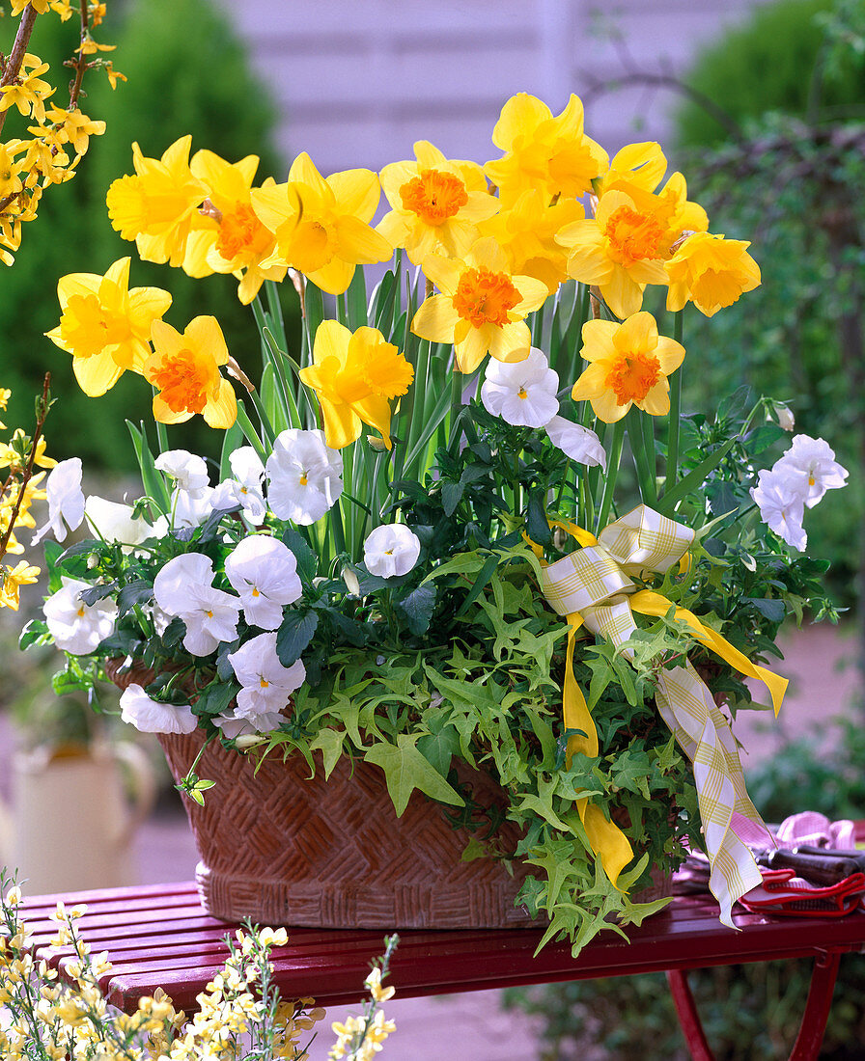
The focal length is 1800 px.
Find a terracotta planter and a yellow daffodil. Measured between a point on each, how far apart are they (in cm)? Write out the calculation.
Terracotta planter: pixel (334, 849), depth ≈ 117.9 cm
Yellow daffodil: pixel (231, 226), depth ≈ 117.2 cm
Difference across the image ≈ 41.2 cm
Depth difference = 117.9 − 117.2 = 0.7 cm
Straight-line distance = √(difference across the image² + depth difference²) = √(41.2² + 0.7²) = 41.2 cm
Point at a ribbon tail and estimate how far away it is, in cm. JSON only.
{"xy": [711, 782], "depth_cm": 112.6}
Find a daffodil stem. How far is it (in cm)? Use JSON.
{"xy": [673, 412], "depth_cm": 121.4}
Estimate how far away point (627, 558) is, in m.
1.17
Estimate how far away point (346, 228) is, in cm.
114.1
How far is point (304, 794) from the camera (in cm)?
116.8
